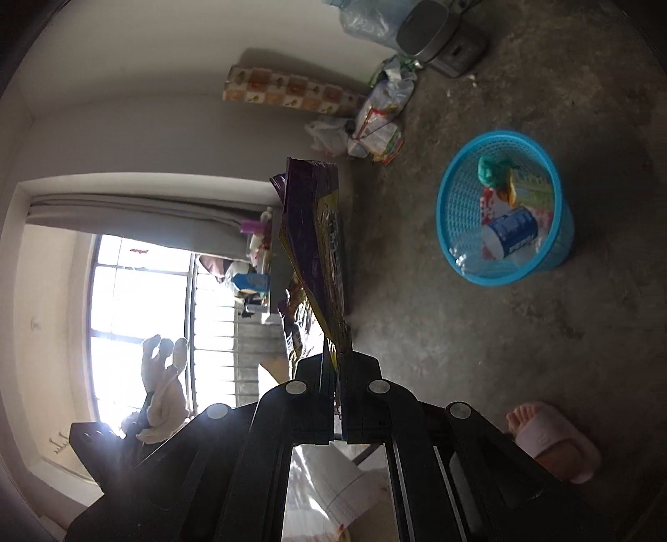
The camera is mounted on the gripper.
Q: What depth does the camera see the spot at pixel (317, 150) at? Round it.
A: 1.3m.
Q: From the camera's point of view, is the spot at pixel (436, 380) or the spot at pixel (245, 395) farther away?
A: The spot at pixel (245, 395).
Q: i need the depth for the spot at pixel (358, 244)
Round it.
A: 1.3m.
Q: So how far away from us is the spot at pixel (128, 196) in this picture? Round it.
A: 1.1m.
